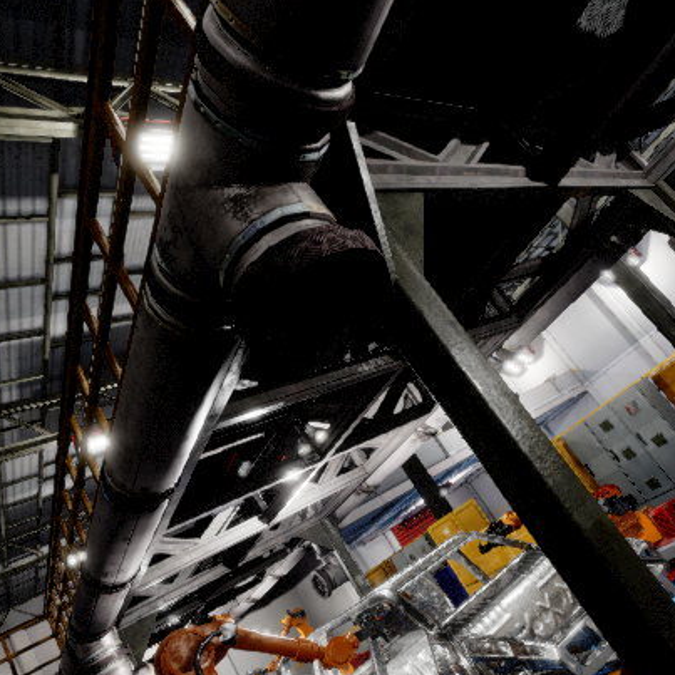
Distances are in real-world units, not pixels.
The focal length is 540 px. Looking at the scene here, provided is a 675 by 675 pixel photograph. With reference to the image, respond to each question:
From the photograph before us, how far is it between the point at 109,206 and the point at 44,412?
6003 millimetres

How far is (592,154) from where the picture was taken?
4675 mm

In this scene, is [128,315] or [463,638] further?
[128,315]

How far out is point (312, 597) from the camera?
1798cm

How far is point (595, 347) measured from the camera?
27285 millimetres

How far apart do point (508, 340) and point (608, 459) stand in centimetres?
581

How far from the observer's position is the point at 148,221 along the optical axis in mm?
10100

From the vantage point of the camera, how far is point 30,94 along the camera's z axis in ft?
22.4

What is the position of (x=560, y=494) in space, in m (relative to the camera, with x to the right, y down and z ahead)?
(0.75, 0.53, 1.70)

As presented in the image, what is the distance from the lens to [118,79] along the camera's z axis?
7.68 metres

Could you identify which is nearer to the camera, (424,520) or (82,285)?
(82,285)

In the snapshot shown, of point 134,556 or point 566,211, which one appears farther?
point 566,211

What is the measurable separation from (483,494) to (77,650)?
106 ft

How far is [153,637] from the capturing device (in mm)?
11372

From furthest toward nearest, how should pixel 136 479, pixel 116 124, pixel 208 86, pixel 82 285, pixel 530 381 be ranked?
pixel 530 381
pixel 82 285
pixel 116 124
pixel 136 479
pixel 208 86

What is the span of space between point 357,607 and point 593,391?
26369 millimetres

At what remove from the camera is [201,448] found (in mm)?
3945

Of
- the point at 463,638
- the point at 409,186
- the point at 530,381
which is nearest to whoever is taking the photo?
the point at 409,186

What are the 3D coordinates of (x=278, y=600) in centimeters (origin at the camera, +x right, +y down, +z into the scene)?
(-201, 925, 1829)

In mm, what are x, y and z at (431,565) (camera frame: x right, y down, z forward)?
(935, 2261, 5062)

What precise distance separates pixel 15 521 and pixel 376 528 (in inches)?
608

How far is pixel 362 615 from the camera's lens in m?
4.62

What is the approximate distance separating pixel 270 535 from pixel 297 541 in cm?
181
